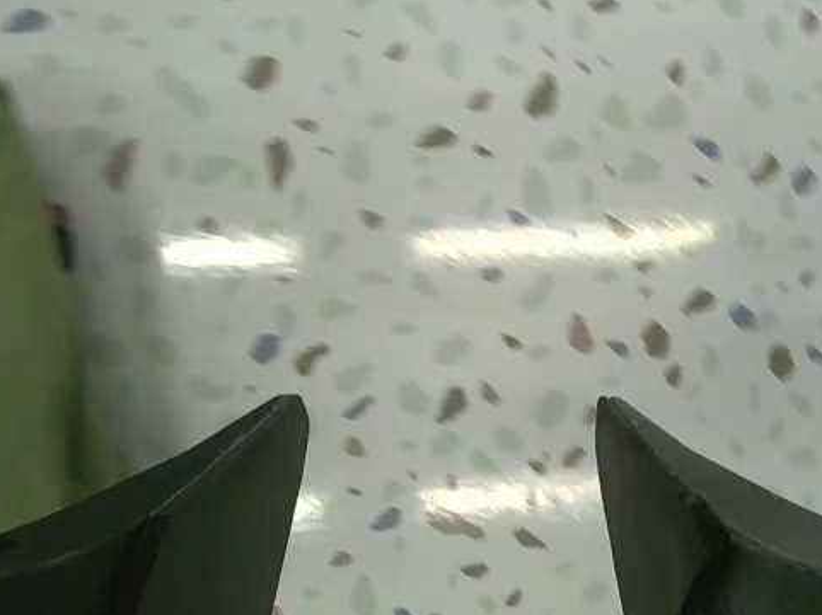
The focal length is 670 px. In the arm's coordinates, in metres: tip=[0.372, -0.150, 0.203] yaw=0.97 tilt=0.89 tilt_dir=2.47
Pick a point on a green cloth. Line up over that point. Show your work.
Green cloth: pixel (17, 448)
Spot straight below the gripper: (427, 366)
Offset right in the image ≈ -0.153 m
Offset up in the image ≈ -0.028 m
Image right, in the arm's axes = (cos(yaw), sin(yaw)) = (cos(0.97), sin(0.97)) = (0.565, 0.825)
Image up, in the arm's axes = (-sin(yaw), cos(yaw)) = (-0.825, 0.565)
Move = offset right × image right + offset up × image up = -0.153 × (0.565, 0.825) + (-0.028) × (-0.825, 0.565) = (-0.063, -0.142) m
Target = tip + move = (0.372, -0.150) + (-0.063, -0.142) = (0.309, -0.292) m
Distance to move = √((-0.063)² + (-0.142)²) = 0.155 m
Lined up before the move (within 0.02 m)? 0.155 ≥ 0.02, so no
